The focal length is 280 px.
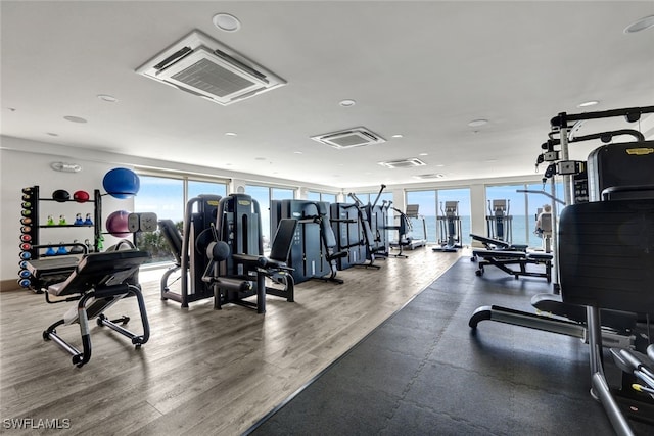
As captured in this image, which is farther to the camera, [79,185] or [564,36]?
[79,185]

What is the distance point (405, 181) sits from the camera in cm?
1178

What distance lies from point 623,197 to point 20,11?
4.43 m

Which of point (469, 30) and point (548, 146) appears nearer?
point (469, 30)

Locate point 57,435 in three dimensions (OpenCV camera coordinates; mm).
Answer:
(-1527, 1234, 1604)

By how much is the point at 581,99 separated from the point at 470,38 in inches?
93.7

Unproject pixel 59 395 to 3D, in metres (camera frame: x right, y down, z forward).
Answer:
(-1.85, 1.23, 1.96)

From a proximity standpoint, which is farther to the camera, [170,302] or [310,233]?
[310,233]

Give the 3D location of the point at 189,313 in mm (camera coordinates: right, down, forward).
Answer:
(-1770, 1237, 3643)

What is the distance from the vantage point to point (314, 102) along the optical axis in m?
3.55

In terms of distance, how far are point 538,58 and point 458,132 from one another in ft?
7.73

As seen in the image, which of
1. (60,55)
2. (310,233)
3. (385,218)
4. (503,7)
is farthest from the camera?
(385,218)

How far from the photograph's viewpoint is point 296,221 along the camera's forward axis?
4.25 m

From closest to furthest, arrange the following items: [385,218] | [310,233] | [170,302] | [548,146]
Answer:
1. [548,146]
2. [170,302]
3. [310,233]
4. [385,218]

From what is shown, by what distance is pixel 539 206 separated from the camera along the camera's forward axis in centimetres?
910

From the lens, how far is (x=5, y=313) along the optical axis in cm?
371

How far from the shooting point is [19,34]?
7.00 feet

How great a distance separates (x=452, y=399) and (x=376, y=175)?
841 centimetres

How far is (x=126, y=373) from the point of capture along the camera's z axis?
2234 mm

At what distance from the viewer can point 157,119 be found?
4.07 m

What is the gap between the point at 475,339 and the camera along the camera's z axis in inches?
108

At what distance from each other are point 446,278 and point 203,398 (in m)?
4.75

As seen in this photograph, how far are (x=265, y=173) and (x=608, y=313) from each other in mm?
8361
